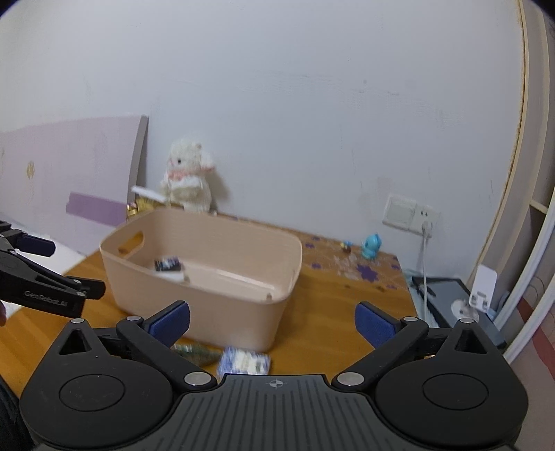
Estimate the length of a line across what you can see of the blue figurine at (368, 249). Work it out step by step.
Physical size: about 7.1 cm
Opposite edges: (365, 258), (376, 233)
Apparent size = sqrt((376 - 365)^2 + (258 - 233)^2) = 27 px
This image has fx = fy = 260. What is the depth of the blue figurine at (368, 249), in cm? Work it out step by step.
Depth = focal length * physical size / apparent size = 260 * 7.1 / 27 = 68.4 cm
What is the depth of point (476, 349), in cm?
6.5
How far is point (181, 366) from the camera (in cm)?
6.1
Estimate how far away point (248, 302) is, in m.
0.27
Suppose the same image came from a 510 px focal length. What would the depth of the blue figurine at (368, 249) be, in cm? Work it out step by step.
Depth = focal length * physical size / apparent size = 510 * 7.1 / 27 = 134.1 cm
